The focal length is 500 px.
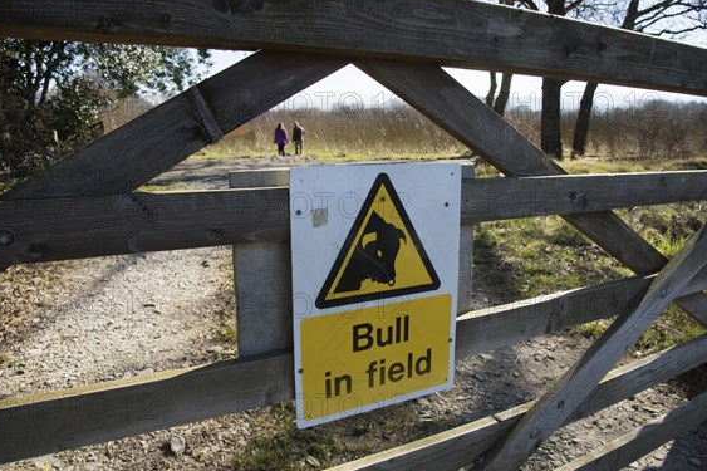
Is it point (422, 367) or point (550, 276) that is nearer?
point (422, 367)

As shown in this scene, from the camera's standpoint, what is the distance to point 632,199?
2104 millimetres

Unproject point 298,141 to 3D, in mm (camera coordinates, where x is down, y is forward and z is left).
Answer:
(-3669, 19472, 2150)

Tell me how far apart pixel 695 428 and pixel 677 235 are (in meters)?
3.91

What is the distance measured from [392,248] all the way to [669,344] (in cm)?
360

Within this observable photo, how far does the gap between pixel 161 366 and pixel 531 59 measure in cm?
334

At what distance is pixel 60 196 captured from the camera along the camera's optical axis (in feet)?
3.92

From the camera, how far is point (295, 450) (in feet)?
9.22

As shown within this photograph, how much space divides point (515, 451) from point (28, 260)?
1800 mm

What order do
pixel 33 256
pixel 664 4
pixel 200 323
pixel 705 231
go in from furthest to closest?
pixel 664 4
pixel 200 323
pixel 705 231
pixel 33 256

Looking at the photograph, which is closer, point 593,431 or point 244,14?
point 244,14

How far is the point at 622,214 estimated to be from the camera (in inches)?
277

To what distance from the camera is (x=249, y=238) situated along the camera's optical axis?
55.4 inches

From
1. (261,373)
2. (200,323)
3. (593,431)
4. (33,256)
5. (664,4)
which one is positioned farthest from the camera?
(664,4)

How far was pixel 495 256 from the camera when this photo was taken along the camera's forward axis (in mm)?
6161

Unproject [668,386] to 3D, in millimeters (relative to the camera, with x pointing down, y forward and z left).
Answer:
(1143, 3730, -2391)

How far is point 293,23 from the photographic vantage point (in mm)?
1317

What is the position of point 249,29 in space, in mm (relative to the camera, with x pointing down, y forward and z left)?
(-520, 1265, 263)

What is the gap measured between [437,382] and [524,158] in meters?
0.89

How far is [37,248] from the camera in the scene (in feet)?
3.82

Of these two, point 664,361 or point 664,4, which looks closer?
point 664,361

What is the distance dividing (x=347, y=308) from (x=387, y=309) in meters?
0.15

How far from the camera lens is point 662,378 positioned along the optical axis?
2.51m
